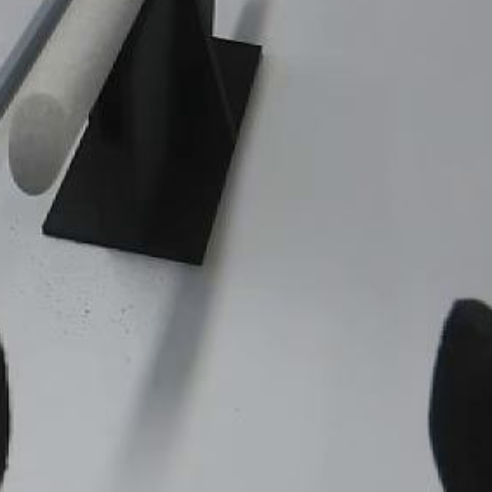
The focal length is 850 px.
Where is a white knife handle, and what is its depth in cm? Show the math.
Location: (63, 84)
Opposite edges: (51, 36), (111, 67)
Size in the image = √((111 - 51)² + (67 - 36)²) = 68 px
True size ≈ 2.3 cm
Distance = focal length × true size / size in the image = 850 × 2.3 / 68 = 28.7 cm
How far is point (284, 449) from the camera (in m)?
0.35
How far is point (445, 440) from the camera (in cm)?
11.2
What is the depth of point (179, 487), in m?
0.34
